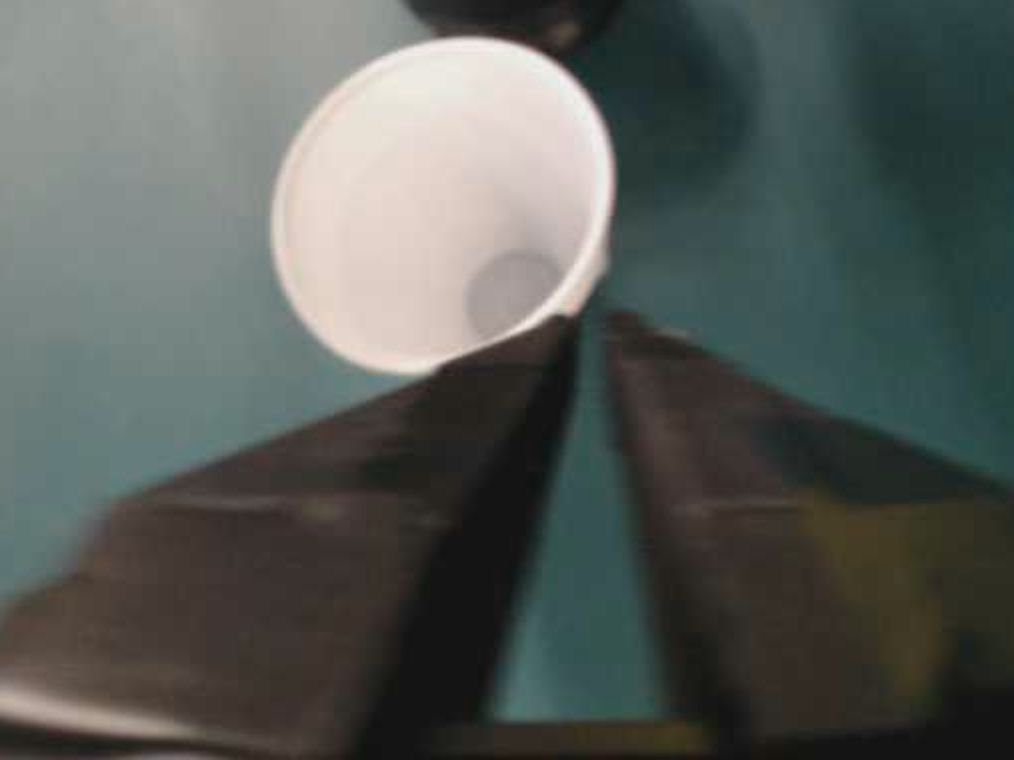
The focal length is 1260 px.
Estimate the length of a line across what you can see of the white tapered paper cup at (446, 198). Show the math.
True span ≈ 7.9 cm
Edges: (274, 265), (608, 135)
Span in pixels = √((608 − 274)² + (265 − 135)²) = 358 px
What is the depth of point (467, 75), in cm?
29.6
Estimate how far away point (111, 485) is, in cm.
35.0
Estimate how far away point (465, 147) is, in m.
0.318
